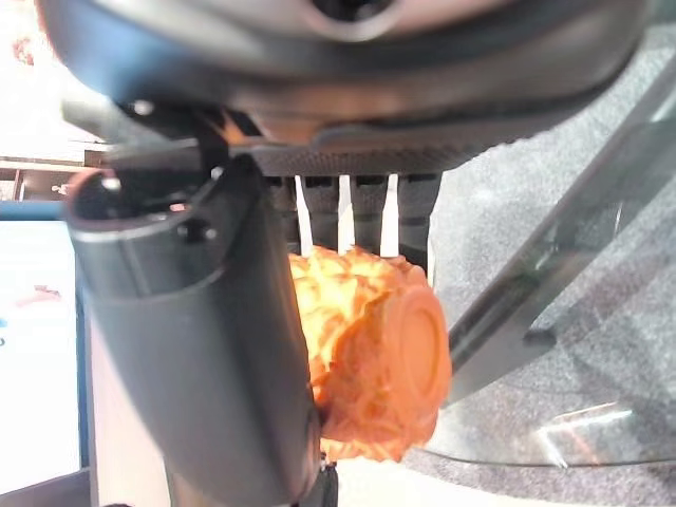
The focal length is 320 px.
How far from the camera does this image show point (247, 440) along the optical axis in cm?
6.8

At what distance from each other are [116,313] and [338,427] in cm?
6.9

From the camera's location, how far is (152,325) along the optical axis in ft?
0.174

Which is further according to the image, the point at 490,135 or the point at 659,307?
the point at 659,307

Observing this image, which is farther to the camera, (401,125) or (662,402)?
(662,402)

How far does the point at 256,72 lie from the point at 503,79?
3.8cm

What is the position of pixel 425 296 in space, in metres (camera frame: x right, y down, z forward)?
(0.032, 0.012, 0.113)

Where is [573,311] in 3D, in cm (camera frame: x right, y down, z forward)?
(38.4, 7.8, 51.3)

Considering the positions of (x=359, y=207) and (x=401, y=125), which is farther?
(x=359, y=207)

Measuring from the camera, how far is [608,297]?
1.547 feet

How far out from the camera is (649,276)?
432mm

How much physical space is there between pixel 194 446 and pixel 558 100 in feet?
0.302

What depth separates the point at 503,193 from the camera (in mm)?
583

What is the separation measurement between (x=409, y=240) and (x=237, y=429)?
95 mm

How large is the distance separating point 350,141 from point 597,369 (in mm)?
630

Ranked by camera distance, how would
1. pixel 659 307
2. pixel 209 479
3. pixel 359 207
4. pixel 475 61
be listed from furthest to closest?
pixel 659 307 > pixel 359 207 > pixel 209 479 > pixel 475 61

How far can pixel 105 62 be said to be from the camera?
0.044 m

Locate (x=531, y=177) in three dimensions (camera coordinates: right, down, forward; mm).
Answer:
(335, -145, 543)

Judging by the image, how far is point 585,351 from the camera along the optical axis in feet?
1.667

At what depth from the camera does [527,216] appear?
55.0cm

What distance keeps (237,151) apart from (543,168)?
0.605m

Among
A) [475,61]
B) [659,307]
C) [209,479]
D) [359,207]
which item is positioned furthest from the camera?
[659,307]

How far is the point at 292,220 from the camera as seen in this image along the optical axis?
0.470 feet
